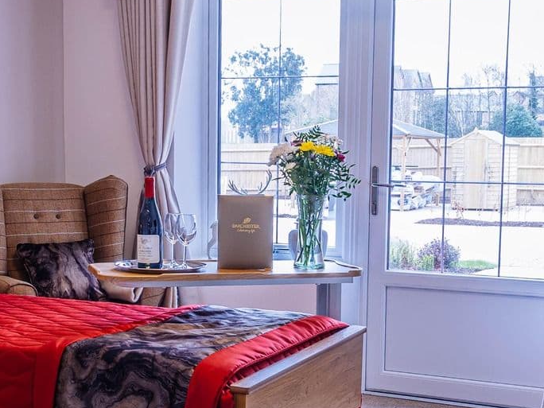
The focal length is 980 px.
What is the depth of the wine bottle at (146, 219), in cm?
428.9
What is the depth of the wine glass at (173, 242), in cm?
362.9
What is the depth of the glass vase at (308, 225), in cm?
376.2
